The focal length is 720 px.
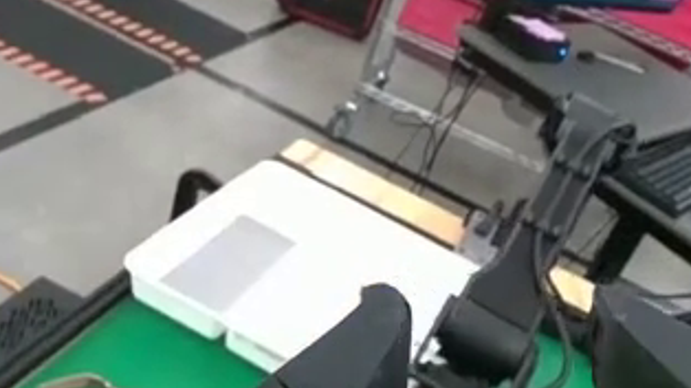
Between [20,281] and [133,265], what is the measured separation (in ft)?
4.274

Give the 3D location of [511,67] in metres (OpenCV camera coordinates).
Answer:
(0.323, -0.245, 1.354)

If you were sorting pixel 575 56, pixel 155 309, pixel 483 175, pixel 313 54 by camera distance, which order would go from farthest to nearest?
pixel 313 54 > pixel 483 175 > pixel 575 56 > pixel 155 309

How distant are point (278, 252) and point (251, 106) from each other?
2132 millimetres

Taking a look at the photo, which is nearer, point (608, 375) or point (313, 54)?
point (608, 375)

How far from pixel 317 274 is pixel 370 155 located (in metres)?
2.024

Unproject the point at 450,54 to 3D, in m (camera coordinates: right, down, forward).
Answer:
(0.404, -0.532, 2.698)

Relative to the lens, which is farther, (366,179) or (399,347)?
(366,179)

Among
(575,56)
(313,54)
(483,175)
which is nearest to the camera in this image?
(575,56)

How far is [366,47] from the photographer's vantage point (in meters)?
3.831

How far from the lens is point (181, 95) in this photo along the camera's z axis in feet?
9.562

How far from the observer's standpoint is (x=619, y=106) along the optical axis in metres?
1.318

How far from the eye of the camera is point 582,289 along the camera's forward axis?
1.010 m

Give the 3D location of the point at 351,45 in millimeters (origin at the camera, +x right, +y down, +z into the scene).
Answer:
(42, -789, 3834)

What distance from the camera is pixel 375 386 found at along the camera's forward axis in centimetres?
7.4

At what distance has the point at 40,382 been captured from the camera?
2.220 feet

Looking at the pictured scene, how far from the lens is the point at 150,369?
2.365 feet

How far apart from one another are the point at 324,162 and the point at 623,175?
0.534m

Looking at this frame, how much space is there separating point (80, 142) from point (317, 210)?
1740mm

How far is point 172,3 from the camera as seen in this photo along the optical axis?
360.3cm

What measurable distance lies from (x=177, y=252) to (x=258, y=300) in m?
0.112

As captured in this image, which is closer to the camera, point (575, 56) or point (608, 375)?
point (608, 375)

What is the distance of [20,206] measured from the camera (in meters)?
2.147
